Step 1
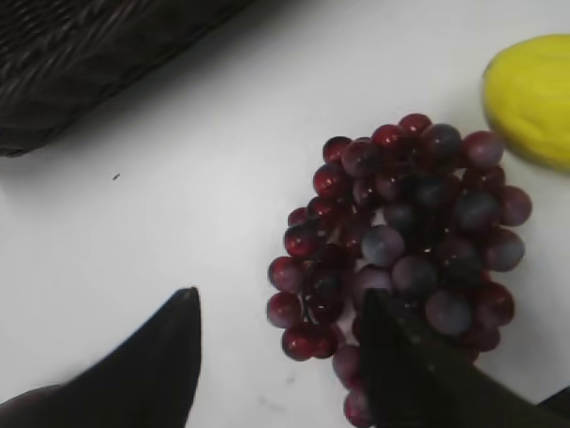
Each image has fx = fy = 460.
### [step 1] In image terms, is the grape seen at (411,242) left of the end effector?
no

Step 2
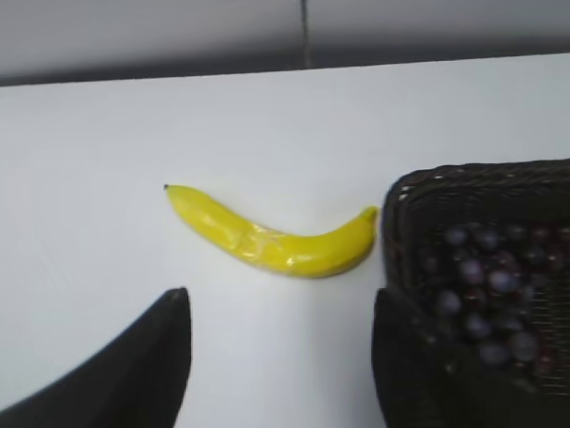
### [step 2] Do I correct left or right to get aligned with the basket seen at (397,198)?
right

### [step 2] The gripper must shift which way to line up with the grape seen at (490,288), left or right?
Confirmed: right.

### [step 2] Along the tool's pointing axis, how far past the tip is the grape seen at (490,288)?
That'd be 22.0 cm.

